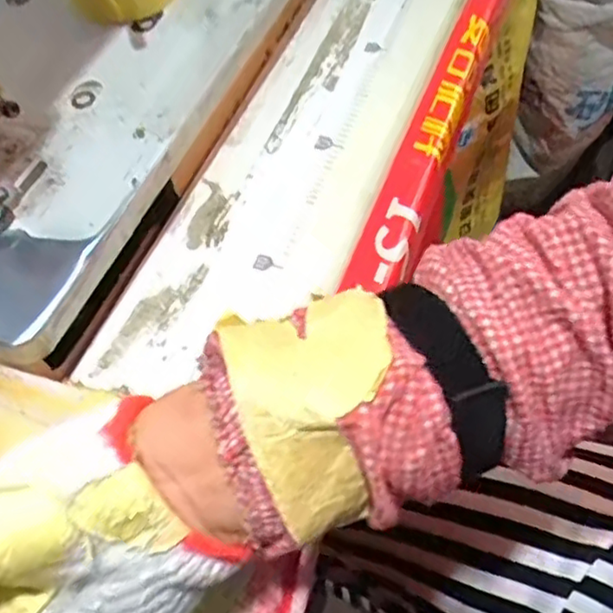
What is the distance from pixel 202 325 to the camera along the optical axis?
1.239 feet

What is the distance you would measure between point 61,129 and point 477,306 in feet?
0.913

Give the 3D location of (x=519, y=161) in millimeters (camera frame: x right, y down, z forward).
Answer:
(355, -242, 1106)

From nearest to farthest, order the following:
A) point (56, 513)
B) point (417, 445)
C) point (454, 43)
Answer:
point (56, 513) → point (417, 445) → point (454, 43)

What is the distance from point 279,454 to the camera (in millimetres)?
221

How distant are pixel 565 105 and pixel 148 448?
2.819 ft

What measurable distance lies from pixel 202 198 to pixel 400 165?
5.01 inches

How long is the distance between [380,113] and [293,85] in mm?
77

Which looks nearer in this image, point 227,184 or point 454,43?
point 227,184

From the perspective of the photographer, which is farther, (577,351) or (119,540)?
(577,351)

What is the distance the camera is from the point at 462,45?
0.480m

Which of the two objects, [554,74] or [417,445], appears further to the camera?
[554,74]

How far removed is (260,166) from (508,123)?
0.485 m

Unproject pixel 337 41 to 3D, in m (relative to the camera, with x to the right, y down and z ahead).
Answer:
(0.023, -0.198, 0.500)

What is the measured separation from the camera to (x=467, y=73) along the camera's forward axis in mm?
462

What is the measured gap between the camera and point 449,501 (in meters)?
0.443

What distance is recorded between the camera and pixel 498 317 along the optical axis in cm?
24.0

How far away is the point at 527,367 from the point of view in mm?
236

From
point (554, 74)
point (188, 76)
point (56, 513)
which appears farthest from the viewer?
point (554, 74)

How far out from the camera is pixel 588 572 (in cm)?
38.1

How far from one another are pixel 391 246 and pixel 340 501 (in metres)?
0.197

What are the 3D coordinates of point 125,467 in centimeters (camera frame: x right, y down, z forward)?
(-5.6, 5.0, 21.6)

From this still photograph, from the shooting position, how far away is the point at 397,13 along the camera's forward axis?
0.502 m
